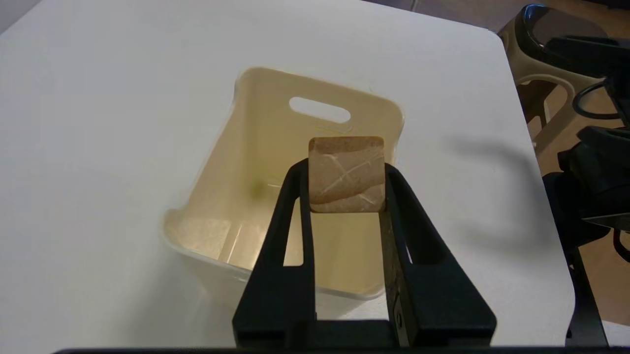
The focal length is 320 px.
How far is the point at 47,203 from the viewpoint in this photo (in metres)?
0.257

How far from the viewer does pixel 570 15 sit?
1053mm

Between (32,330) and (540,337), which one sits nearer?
(32,330)

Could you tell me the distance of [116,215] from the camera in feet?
0.853

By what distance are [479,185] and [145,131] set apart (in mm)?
333

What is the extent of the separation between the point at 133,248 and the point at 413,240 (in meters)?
0.234

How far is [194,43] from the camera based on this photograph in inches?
14.95

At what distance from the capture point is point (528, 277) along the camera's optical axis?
27.6 centimetres

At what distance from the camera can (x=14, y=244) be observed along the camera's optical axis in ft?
0.778

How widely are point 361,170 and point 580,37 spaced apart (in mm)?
287

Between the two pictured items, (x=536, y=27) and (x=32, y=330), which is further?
(x=536, y=27)

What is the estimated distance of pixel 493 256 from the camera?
28.0 centimetres

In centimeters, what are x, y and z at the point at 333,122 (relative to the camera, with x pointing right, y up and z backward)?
(1.3, 3.7, -21.0)

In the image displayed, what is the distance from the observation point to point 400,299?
0.081 metres

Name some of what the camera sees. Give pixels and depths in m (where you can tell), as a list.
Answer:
- wooden block (347, 174): 0.109 m
- cream box (211, 275)

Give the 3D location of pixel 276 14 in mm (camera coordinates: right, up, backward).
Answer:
(-52, 226, -433)

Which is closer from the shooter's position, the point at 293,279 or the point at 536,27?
the point at 293,279

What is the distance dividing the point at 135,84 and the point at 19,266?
19.6 centimetres
